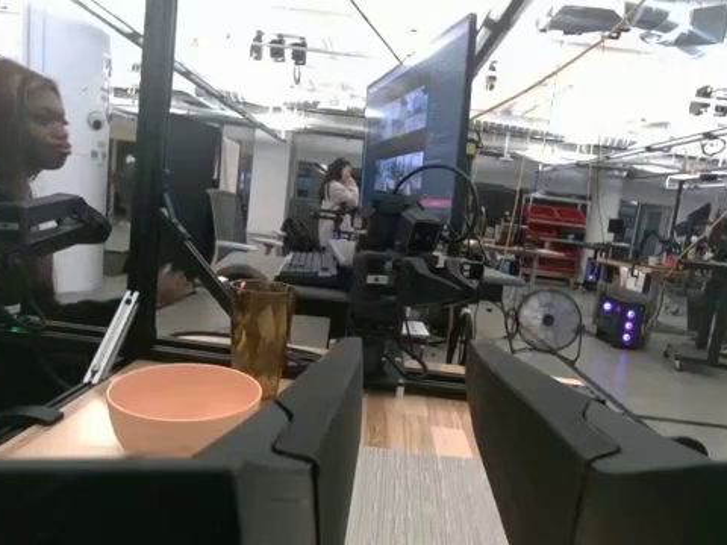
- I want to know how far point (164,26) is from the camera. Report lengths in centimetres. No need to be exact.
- 63 centimetres
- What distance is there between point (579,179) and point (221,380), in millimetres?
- 4897 millimetres
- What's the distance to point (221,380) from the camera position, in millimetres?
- 539 millimetres
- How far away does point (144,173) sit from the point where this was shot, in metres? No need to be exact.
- 0.66 metres
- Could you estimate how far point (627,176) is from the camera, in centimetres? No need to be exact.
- 472 centimetres
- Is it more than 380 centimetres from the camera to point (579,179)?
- yes
